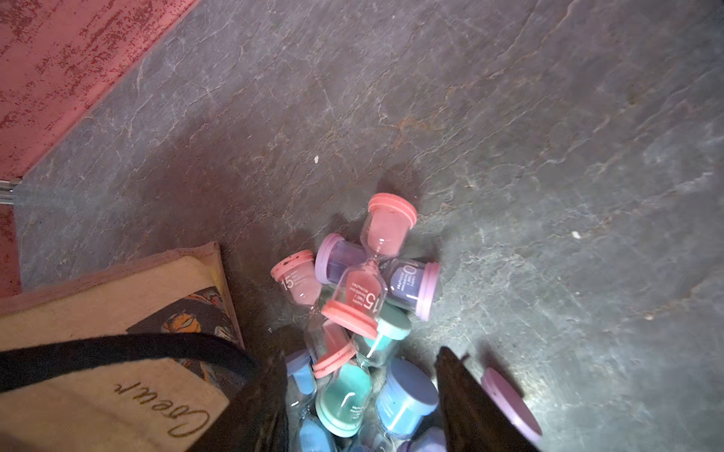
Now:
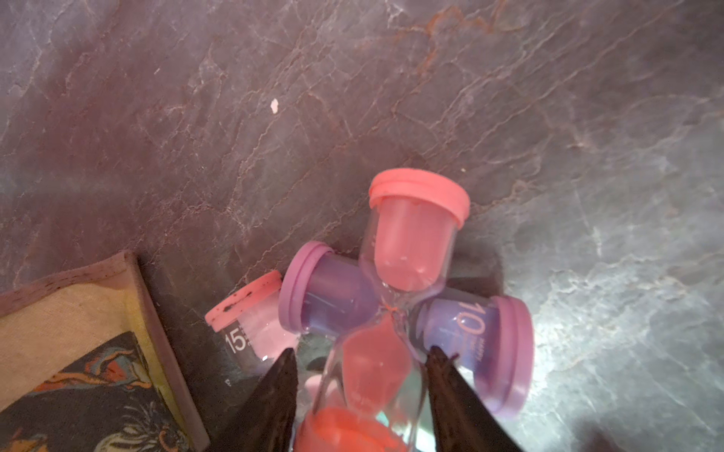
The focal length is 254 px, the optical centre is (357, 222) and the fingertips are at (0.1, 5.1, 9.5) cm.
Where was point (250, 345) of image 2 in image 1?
[296, 285]
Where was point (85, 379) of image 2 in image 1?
[204, 299]
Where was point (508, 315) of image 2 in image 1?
[428, 267]
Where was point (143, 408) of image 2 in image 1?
[230, 323]
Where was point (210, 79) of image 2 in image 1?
[280, 143]
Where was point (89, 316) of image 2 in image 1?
[199, 272]
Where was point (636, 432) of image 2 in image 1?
[508, 345]
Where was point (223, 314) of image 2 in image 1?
[283, 266]
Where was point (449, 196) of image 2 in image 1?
[407, 208]
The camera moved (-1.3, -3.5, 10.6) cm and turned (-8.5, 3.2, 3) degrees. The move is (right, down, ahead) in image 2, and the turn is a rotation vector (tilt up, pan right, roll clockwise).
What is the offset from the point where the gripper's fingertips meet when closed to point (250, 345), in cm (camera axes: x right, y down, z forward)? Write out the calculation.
Match in image 1: (296, 285)
Lens distortion: small
Corrected for the turn = (296, 285) rotated by (8.5, -3.2, -3) degrees = (285, 250)
Shift in y = 250 - 345 = -95 px
Pixels from centre = 250 - 222 = 28 px
Depth = (focal length × move down - pixels from centre × move ahead) / shift = (254 × (-3.5) - 28 × 10.6) / (-95) = (-889 - 296.8) / (-95) = -1185.8 / (-95) = 12.5 cm
Right of the camera ≈ -5.3 cm
Down from the camera ≈ 5.7 cm
Offset = (right, down, depth) - fingertips = (-5.3, 5.7, 12.5) - (0.1, 5.1, 9.5) = (-5.4, 0.6, 3.0) cm
Between the fingers? no
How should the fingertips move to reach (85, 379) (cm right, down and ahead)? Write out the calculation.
Match in image 1: (204, 299)
Lens distortion: small
Corrected for the turn = (204, 299) rotated by (8.5, -3.2, -3) degrees = (193, 269)
Shift in y = 269 - 379 = -110 px
Pixels from centre = 269 - 222 = 47 px
Depth = (focal length × move down - pixels from centre × move ahead) / shift = (254 × (-3.5) - 47 × 10.6) / (-110) = (-889 - 498.2) / (-110) = -1387.2 / (-110) = 12.6 cm
Right of the camera ≈ -13.6 cm
Down from the camera ≈ 7.3 cm
Offset = (right, down, depth) - fingertips = (-13.6, 7.3, 12.6) - (0.1, 5.1, 9.5) = (-13.7, 2.2, 3.1) cm
Between the fingers? no
